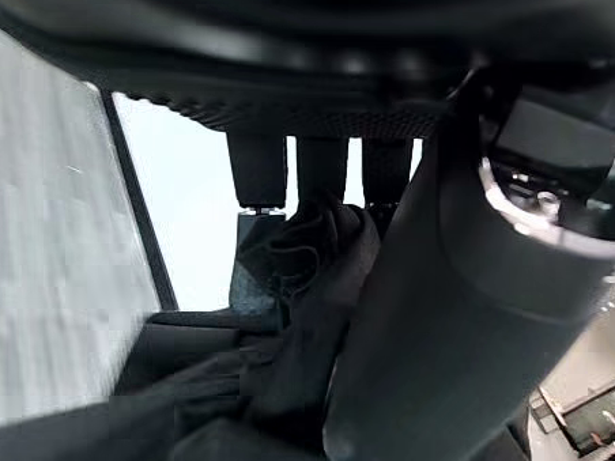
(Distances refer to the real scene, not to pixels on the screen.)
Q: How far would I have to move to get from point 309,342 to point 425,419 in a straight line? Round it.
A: ~3 cm
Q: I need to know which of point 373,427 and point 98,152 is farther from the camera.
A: point 98,152
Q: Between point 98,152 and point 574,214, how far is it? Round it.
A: ~140 cm
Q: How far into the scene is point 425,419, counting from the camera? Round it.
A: ~8 cm
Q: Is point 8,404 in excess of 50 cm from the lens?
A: yes
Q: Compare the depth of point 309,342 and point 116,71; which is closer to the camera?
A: point 116,71
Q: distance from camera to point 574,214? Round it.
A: ~6 cm
